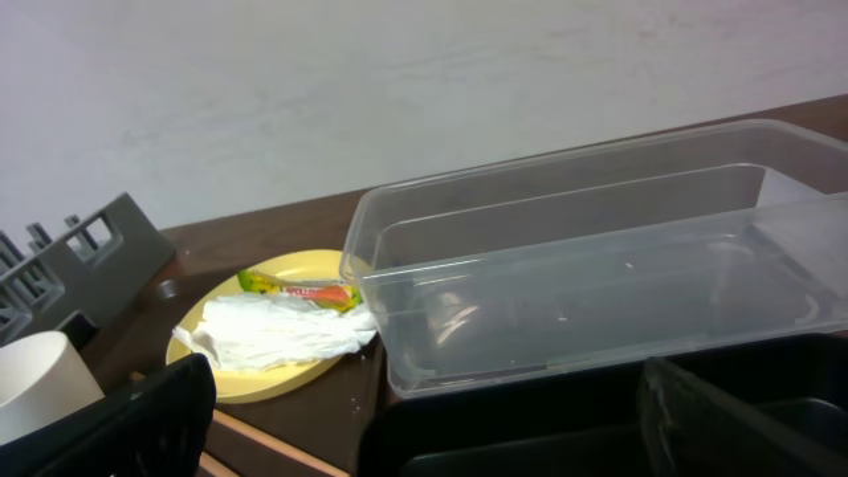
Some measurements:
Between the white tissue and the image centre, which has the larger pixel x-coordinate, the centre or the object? the centre
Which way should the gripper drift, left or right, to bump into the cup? left
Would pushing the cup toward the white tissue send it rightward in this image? yes
